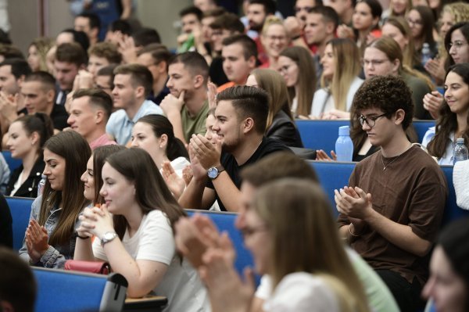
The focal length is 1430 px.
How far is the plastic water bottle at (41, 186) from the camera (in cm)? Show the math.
Opposite edges: (43, 174), (37, 196)
Actual span: about 13.8 cm
Span in pixels = sqrt((43 - 37)^2 + (196 - 174)^2) = 23 px
Distance from the camera = focal length * actual span / span in pixels = 1430 * 13.8 / 23 = 858.0 cm
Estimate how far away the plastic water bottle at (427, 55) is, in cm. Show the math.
Opposite edges: (424, 42), (424, 66)
Actual span: about 21.1 cm
Span in pixels = 66 - 42 = 24 px
Distance from the camera = focal length * actual span / span in pixels = 1430 * 21.1 / 24 = 1257.2 cm
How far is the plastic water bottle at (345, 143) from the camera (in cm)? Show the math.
Opposite edges: (345, 125), (345, 161)
Actual span: about 21.0 cm
Span in pixels = 161 - 125 = 36 px
Distance from the camera = focal length * actual span / span in pixels = 1430 * 21.0 / 36 = 834.2 cm
